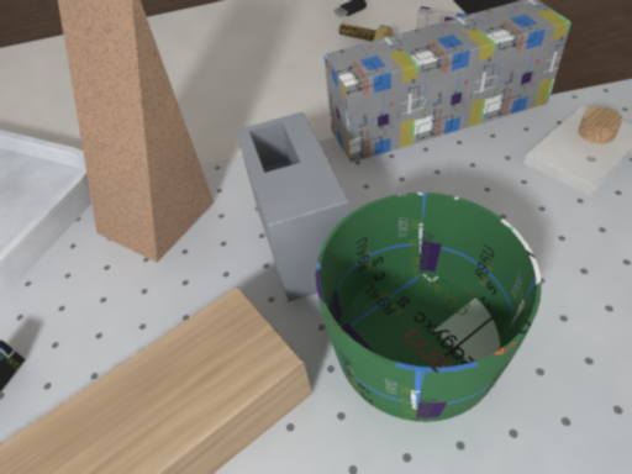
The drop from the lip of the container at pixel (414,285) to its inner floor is 65 millimetres.
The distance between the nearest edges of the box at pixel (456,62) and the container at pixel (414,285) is 108 millimetres.
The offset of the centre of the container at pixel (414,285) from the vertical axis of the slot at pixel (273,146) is 122 millimetres.
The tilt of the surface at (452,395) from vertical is 4 degrees.
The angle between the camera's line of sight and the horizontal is 49 degrees.
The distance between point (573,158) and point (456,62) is 109 millimetres.
